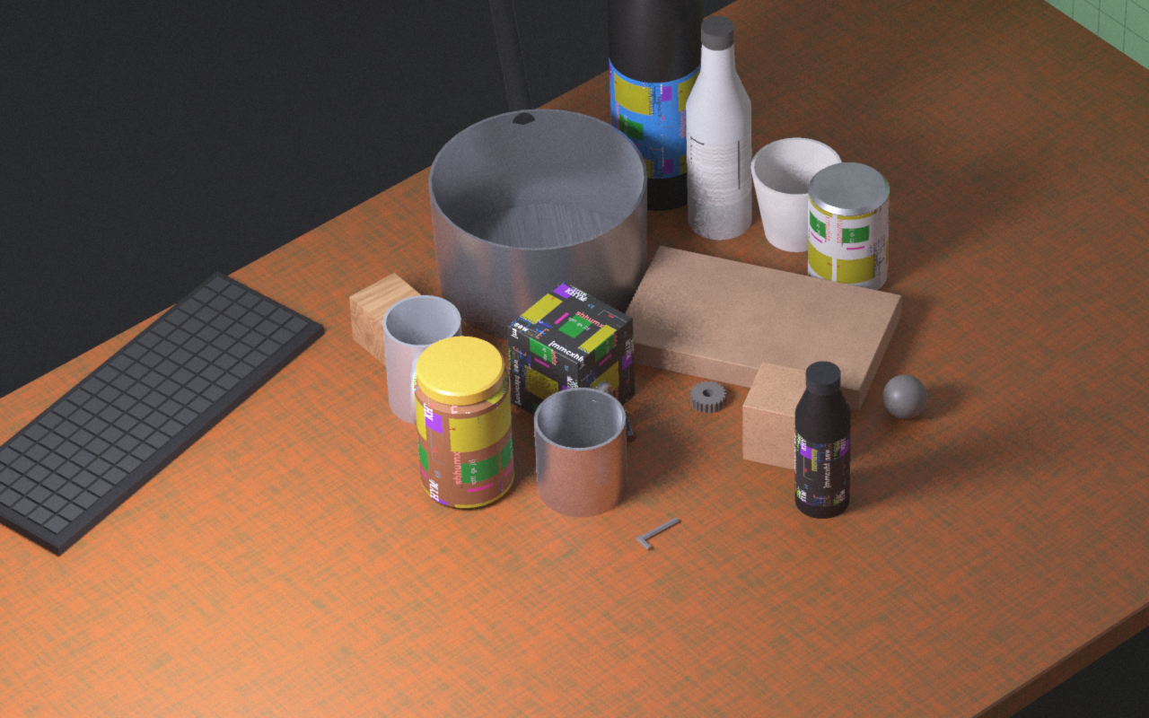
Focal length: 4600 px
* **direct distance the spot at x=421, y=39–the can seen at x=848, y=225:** 1.48 meters
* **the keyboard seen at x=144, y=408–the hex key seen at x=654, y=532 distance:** 0.48 meters
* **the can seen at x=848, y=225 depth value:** 4.17 meters
